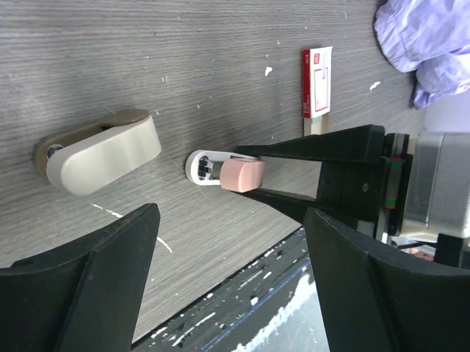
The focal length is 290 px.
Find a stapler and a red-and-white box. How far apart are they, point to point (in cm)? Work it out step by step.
Stapler: pixel (81, 159), depth ~ 13.3 cm
Red-and-white box: pixel (316, 59), depth ~ 28.4 cm
Difference in the image plane ~ 18.8 cm
Depth difference = 28.4 - 13.3 = 15.1 cm
Total distance = sqrt(difference in the image plane**2 + depth difference**2) = sqrt(18.8**2 + 15.1**2) = 24.1 cm
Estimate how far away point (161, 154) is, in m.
0.206
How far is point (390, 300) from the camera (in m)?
0.068
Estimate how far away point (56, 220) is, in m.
0.169
